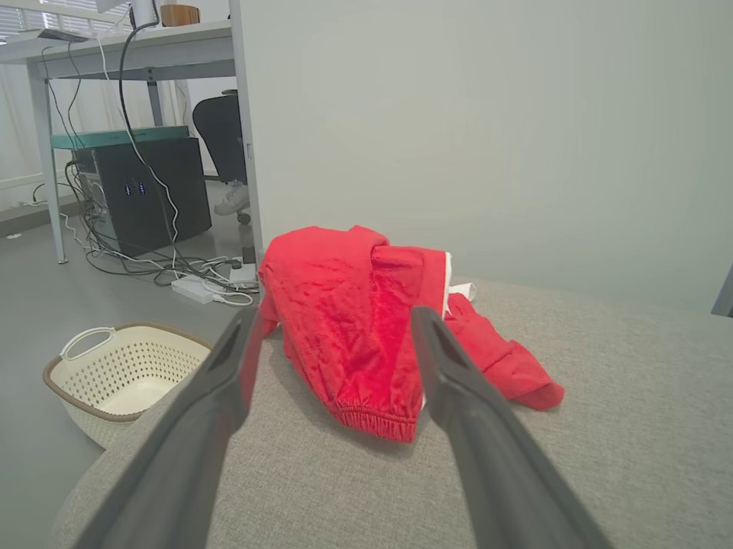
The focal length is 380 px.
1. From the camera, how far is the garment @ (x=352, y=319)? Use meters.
0.273
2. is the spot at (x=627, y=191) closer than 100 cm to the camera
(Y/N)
Y
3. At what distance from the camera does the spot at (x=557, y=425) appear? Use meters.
0.276
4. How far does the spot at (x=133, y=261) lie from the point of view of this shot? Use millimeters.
1657
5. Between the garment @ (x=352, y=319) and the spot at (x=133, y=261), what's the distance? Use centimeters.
174.4
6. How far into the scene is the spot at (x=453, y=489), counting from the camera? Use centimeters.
23.7
